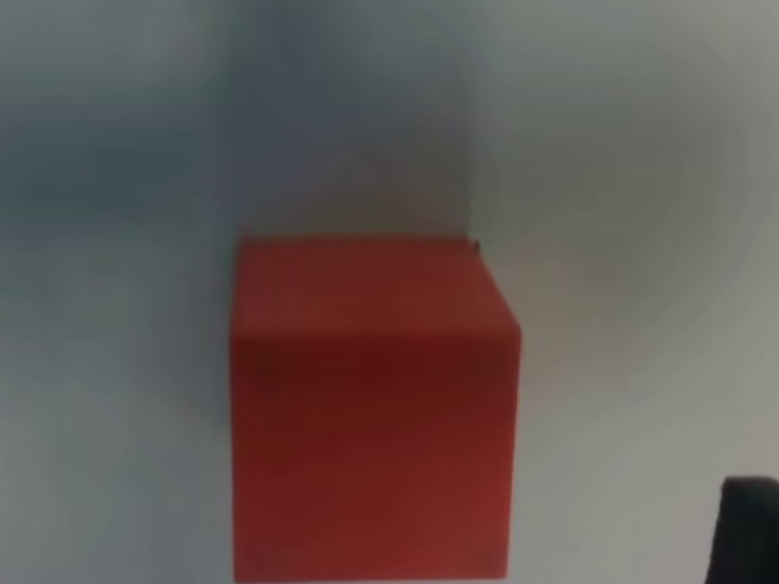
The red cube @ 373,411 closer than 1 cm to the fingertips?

No.

